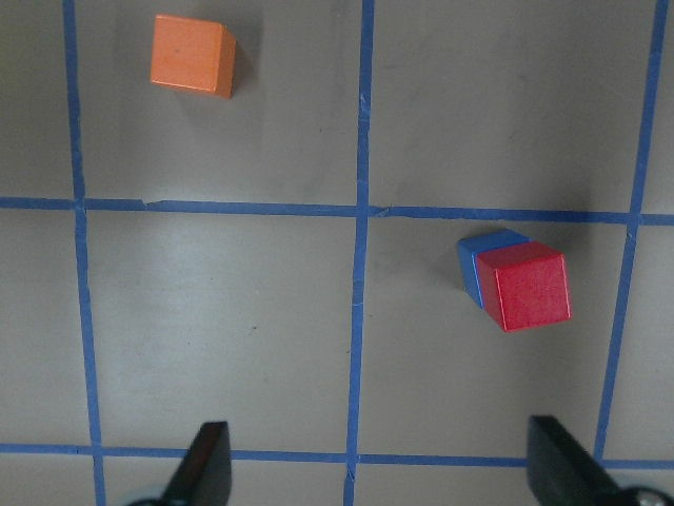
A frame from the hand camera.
[INFO] depth to the point at <444, 263>: 43 centimetres
[INFO] range the point at <282, 25> to the point at <182, 406>: 35 centimetres
[INFO] camera range to the point at <7, 40>: 40 centimetres
[INFO] camera-to-point at <26, 174> distance: 42 centimetres
[INFO] the point at <142, 103> observed depth: 41 centimetres
